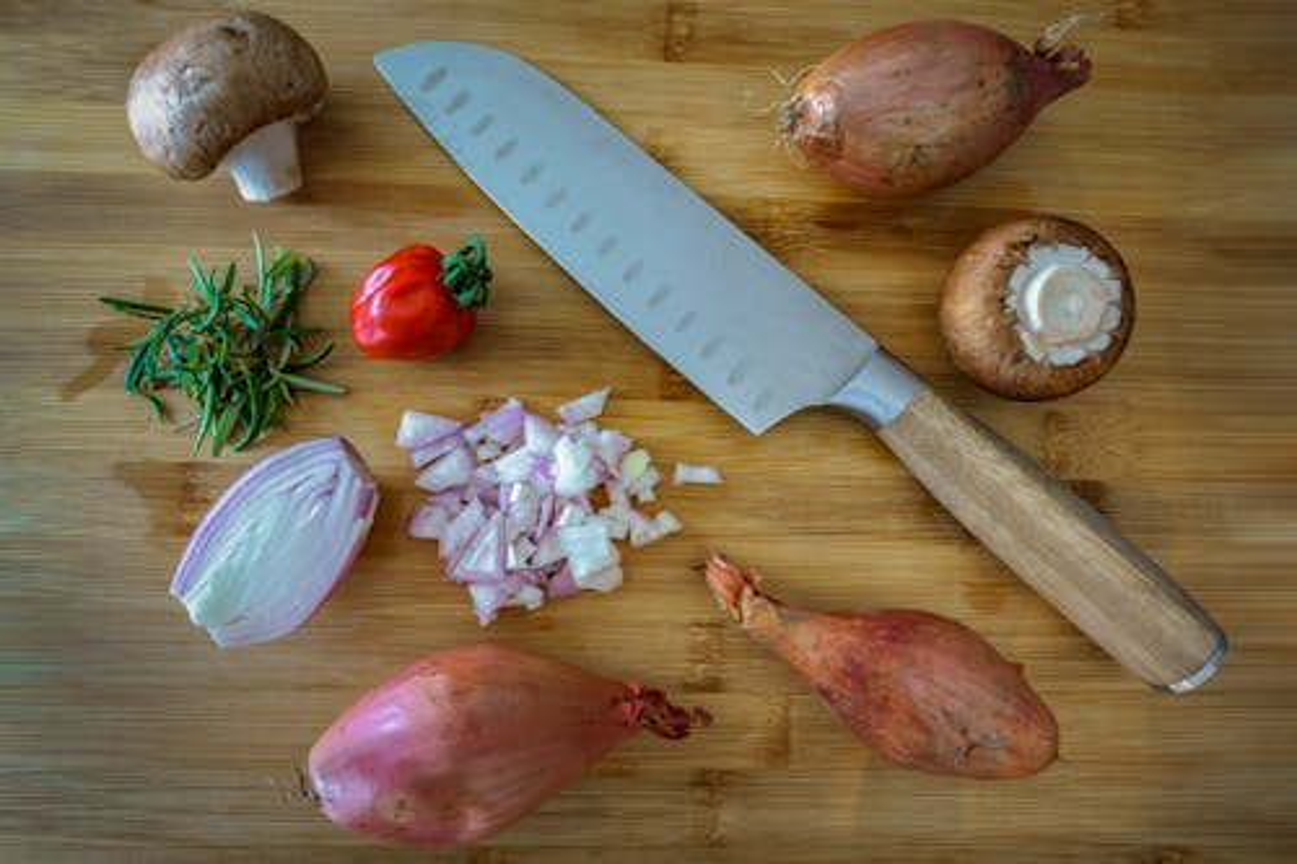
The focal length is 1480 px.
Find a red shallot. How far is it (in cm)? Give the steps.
Pixel: (473, 743)
Opposite edges: (312, 784), (701, 712)
Span in pixels = √((701 - 312)² + (784 - 712)²) = 396 px
Physical span ≈ 10.7 cm
Depth = focal length × physical span / span in pixels = 1480 × 10.7 / 396 = 40.0 cm
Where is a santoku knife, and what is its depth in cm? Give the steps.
Pixel: (782, 338)
Opposite edges: (392, 50), (1217, 665)
Span in pixels = √((1217 - 392)² + (665 - 50)²) = 1029 px
Physical span ≈ 30.3 cm
Depth = focal length × physical span / span in pixels = 1480 × 30.3 / 1029 = 43.6 cm
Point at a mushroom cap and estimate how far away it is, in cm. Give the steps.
Pixel: (221, 89)
Opposite edges: (133, 131), (309, 48)
Span in pixels = √((309 - 133)² + (131 - 48)²) = 195 px
Physical span ≈ 5.4 cm
Depth = focal length × physical span / span in pixels = 1480 × 5.4 / 195 = 41.0 cm
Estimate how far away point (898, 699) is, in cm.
40.9
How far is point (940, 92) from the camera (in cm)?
42.0
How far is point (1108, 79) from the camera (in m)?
0.466
